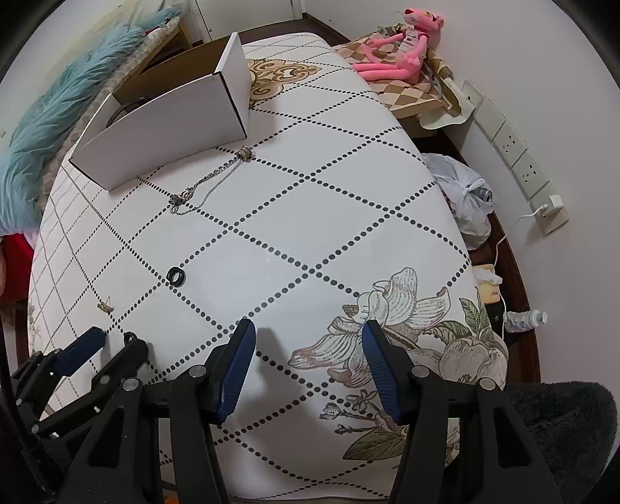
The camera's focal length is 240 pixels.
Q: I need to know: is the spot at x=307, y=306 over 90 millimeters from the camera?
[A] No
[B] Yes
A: [B]
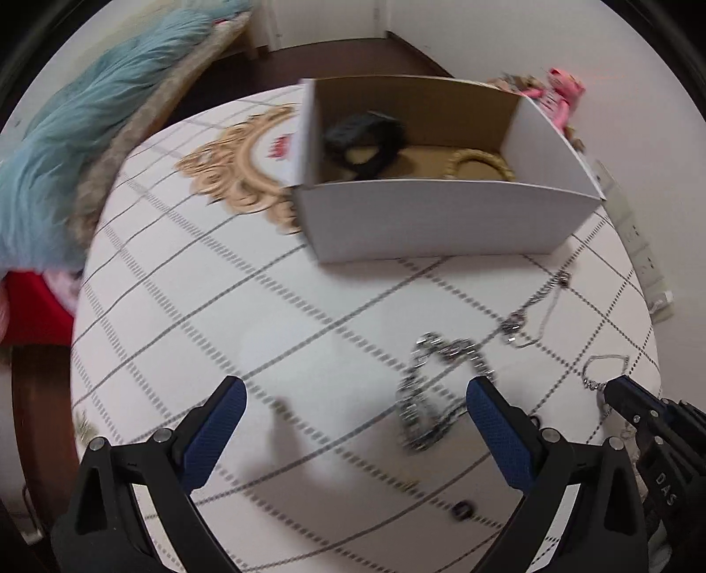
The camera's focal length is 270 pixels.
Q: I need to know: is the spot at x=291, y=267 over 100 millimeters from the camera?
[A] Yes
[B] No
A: [A]
